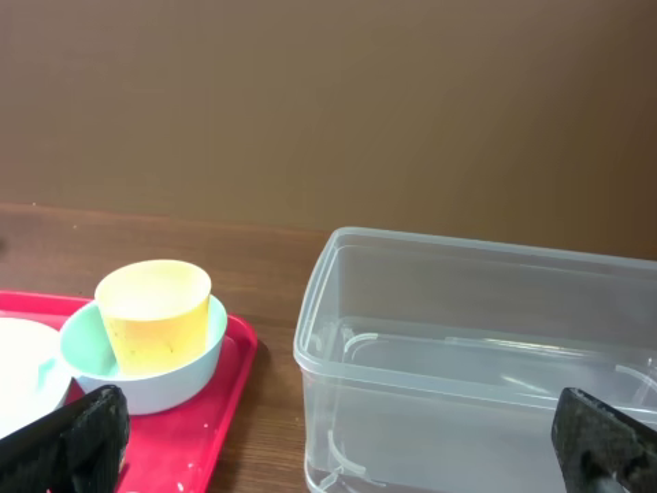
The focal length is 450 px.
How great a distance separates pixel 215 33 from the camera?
0.532 m

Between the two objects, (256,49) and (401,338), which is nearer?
(401,338)

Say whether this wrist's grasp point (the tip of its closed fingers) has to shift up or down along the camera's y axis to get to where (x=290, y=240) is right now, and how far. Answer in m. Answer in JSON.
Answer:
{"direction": "up", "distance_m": 0.043}

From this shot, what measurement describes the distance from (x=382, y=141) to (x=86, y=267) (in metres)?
0.382

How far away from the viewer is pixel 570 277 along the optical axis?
0.367 meters

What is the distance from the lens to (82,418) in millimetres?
80

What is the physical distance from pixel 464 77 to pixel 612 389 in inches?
14.52

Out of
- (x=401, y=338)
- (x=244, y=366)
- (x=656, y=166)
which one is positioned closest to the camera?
(x=244, y=366)

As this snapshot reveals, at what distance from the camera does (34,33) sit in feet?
1.808

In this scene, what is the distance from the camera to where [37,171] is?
2.076 feet

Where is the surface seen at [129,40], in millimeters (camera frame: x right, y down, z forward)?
(-243, -252, 545)

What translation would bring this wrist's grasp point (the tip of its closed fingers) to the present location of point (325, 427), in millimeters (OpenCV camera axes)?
(-4, 72, 165)

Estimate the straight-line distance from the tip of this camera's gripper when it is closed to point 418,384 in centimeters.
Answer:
14.3

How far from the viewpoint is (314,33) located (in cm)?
52.2

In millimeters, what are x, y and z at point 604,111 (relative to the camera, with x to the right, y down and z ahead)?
(335, -164, 525)

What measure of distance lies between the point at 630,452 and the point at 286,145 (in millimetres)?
550

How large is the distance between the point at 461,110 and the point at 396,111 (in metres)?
0.081

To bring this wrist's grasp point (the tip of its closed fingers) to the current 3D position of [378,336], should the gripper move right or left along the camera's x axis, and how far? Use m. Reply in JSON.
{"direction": "right", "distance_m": 0.045}

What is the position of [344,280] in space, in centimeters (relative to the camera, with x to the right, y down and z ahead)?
(1.5, 3.0, 39.9)

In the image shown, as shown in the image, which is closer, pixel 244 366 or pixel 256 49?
pixel 244 366

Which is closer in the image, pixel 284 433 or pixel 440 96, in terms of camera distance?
pixel 284 433

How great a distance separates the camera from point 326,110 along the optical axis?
1.834 feet

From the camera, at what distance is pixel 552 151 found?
0.552 meters

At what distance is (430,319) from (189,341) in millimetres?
227

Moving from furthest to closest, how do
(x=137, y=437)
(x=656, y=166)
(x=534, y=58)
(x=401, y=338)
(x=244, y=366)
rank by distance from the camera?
1. (x=656, y=166)
2. (x=534, y=58)
3. (x=401, y=338)
4. (x=244, y=366)
5. (x=137, y=437)

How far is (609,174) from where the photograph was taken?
55.7cm

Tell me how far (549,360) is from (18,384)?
17.26 inches
